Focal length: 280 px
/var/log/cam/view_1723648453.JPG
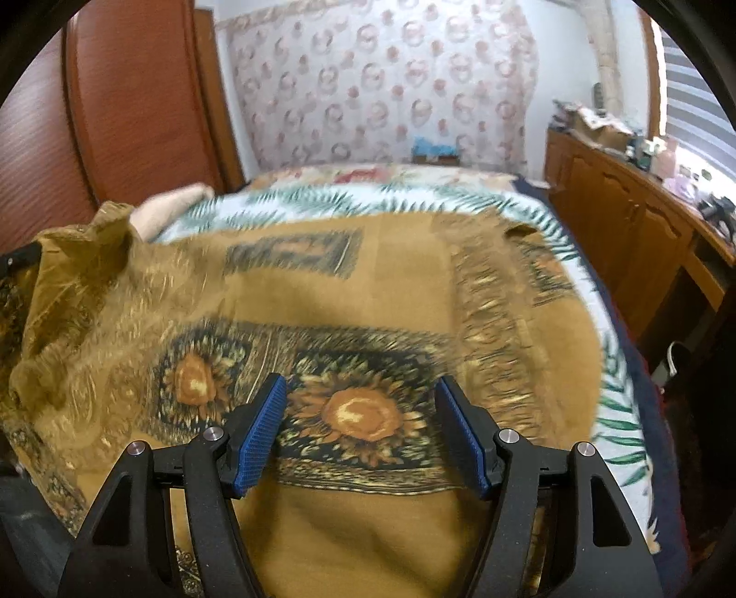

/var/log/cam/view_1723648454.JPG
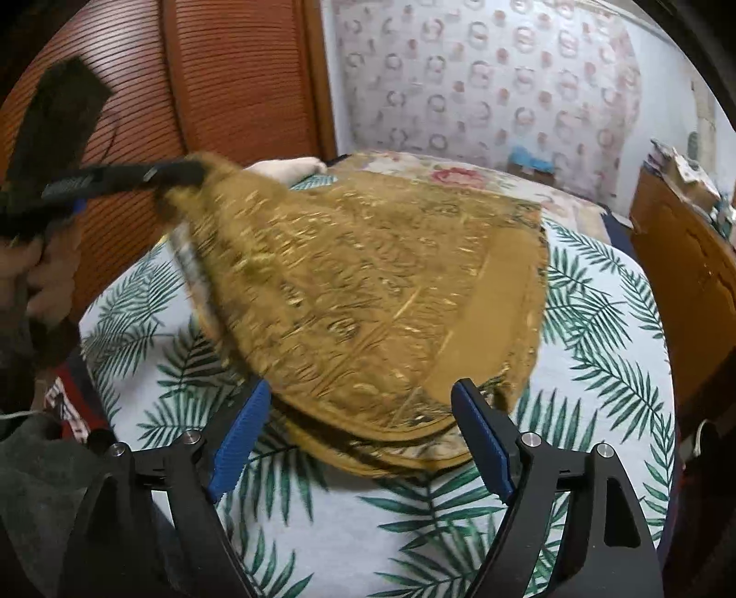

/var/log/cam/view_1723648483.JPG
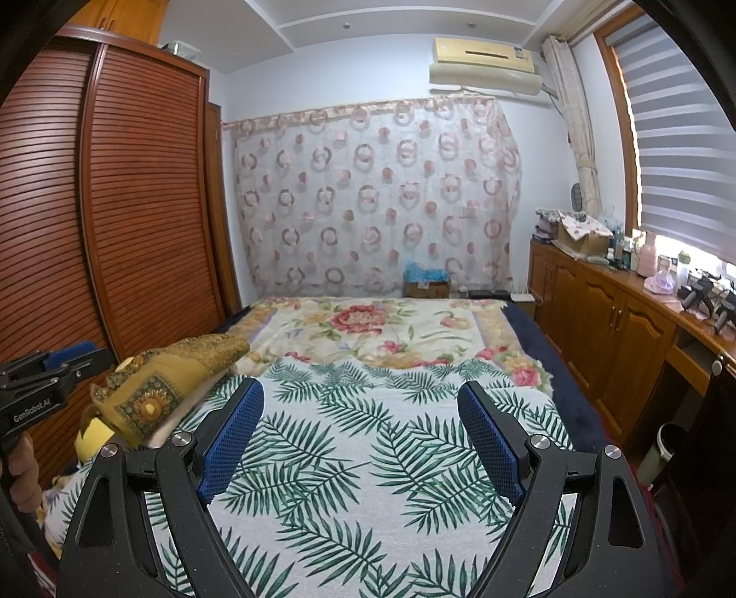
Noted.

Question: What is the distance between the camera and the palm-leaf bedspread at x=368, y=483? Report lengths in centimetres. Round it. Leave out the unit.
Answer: 27

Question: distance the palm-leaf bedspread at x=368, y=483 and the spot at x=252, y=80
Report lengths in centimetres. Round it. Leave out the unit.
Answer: 276

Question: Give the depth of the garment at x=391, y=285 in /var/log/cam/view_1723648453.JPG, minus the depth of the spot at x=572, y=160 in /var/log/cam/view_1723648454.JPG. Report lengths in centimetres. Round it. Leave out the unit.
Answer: -119

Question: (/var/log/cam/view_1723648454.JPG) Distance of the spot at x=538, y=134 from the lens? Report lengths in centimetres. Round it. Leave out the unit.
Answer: 140

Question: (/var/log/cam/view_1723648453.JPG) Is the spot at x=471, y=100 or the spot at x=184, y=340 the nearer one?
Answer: spot at x=184, y=340

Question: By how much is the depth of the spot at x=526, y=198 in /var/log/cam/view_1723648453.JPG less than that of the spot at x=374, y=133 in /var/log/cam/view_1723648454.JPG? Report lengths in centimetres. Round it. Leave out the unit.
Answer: 170

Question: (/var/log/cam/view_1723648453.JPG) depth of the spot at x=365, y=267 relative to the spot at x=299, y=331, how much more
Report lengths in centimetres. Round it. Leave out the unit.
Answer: 3

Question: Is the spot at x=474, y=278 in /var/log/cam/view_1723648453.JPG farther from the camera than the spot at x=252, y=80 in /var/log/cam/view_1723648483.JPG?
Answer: No.

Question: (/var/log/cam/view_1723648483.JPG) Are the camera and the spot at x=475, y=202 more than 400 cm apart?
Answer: No.

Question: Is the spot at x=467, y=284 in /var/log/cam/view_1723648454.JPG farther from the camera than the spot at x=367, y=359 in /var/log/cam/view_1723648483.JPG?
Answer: No.

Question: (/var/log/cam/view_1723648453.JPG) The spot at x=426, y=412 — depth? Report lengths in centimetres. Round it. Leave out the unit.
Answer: 12

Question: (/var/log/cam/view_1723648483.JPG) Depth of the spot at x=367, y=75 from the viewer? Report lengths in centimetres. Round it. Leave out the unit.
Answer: 165

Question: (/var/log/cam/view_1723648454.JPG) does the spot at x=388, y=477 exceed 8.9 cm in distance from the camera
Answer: Yes.

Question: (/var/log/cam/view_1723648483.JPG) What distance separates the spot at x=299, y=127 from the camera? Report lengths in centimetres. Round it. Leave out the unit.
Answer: 186

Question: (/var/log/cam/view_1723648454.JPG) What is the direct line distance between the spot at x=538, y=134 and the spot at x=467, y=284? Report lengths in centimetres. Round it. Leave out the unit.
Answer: 201

